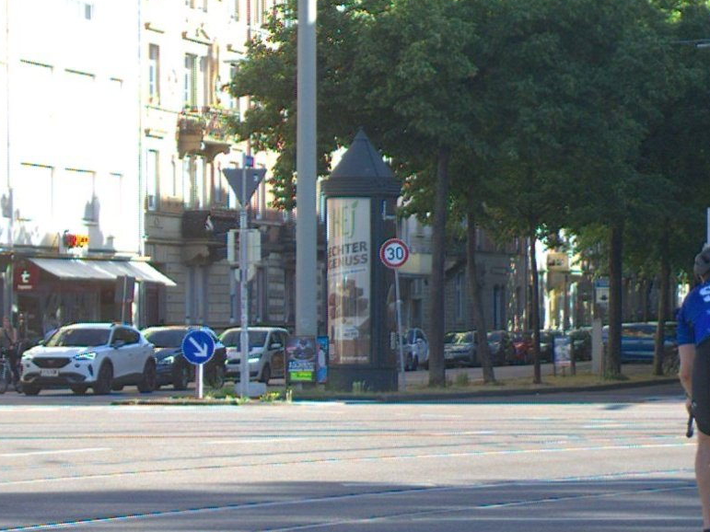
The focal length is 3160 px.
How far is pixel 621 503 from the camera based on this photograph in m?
21.8

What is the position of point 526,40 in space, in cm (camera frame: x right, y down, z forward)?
(371, -487, 6870)

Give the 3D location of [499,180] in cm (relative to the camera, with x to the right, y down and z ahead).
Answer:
(348, -204, 7628)

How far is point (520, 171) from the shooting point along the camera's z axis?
77.9 meters

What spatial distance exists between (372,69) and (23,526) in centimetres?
4985

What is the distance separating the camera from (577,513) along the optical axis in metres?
20.8

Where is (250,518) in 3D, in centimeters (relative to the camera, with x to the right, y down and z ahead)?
(-68, 162, 2026)

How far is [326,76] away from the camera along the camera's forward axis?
203ft

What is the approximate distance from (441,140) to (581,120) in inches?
147

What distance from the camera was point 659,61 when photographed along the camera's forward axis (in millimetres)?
69060

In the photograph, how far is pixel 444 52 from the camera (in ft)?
218

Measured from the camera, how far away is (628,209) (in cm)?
7898

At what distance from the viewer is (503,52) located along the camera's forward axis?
228 feet

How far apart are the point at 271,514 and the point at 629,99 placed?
54.8m

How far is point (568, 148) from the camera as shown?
68811 millimetres
